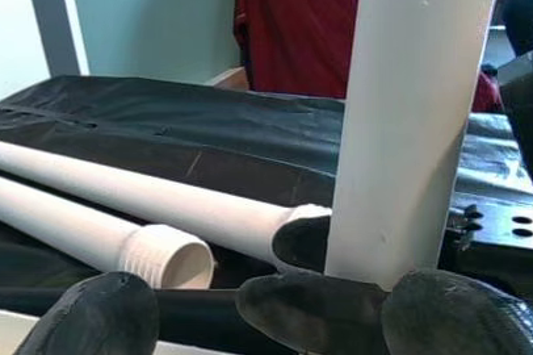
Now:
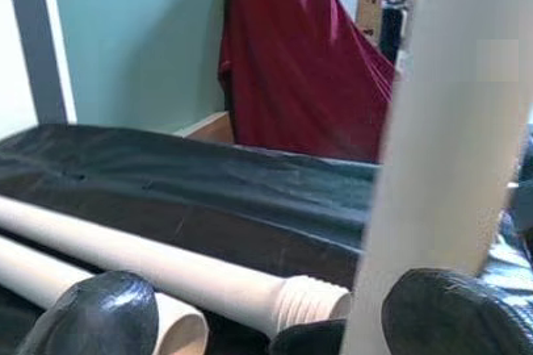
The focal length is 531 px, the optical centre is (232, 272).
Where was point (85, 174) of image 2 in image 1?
[98, 122]
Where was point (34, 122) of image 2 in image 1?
[47, 76]
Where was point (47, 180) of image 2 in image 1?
[60, 129]
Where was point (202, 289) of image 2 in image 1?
[211, 222]
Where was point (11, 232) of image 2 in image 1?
[23, 177]
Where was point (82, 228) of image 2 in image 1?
[92, 169]
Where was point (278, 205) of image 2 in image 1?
[292, 146]
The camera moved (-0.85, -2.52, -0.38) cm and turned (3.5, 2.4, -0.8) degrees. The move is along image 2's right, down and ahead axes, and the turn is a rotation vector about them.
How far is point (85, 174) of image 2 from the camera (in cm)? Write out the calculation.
In image 1: (98, 122)
Lens distortion: small
With the camera's turn undone = (98, 122) rotated by (-3.5, -2.4, 0.8) degrees = (78, 153)
Disparity in y = 153 − 174 = -21 px
Pixels from centre = 153 − 272 = -119 px
Depth = (focal length × move down − pixels from centre × move ahead) ÷ disparity = (531 × (-2.52) − (-119) × (-0.38)) ÷ (-21) = (-1338.12 − 45.22) ÷ (-21) = -1383.34 ÷ (-21) = 65.9 cm
